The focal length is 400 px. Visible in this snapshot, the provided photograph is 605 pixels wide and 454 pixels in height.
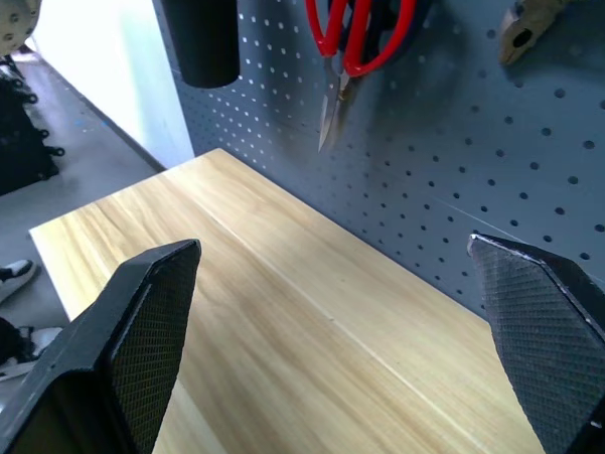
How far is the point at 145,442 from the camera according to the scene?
6.9cm

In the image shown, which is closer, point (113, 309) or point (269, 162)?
point (113, 309)

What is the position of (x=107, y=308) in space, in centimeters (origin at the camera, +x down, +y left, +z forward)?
(1.4, 3.3, 6.6)

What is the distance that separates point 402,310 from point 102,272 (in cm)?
33.3

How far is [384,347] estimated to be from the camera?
35.3 centimetres

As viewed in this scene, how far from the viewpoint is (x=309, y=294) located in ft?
1.329

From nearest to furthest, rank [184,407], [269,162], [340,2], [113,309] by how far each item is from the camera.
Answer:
1. [113,309]
2. [340,2]
3. [184,407]
4. [269,162]

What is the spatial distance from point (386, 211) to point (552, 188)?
0.172m

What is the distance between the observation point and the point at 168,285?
0.080 meters

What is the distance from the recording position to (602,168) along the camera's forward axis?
23.9 centimetres

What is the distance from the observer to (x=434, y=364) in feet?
1.104

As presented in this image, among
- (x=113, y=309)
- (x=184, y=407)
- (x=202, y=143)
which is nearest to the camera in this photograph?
(x=113, y=309)

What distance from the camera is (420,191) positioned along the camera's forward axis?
1.206 feet

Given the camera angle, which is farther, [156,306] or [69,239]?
[69,239]

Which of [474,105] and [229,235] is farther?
[229,235]

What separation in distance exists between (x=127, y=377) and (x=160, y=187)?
548mm

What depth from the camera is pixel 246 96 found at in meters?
0.526

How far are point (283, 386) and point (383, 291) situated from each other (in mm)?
137

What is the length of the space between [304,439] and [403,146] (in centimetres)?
25.6

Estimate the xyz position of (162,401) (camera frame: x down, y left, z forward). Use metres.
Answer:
(0.034, 0.027, 0.076)

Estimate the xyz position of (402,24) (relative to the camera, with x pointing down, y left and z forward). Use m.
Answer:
(-0.125, -0.061, 0.242)

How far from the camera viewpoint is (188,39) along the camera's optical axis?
0.370 m

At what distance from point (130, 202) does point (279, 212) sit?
0.219 metres
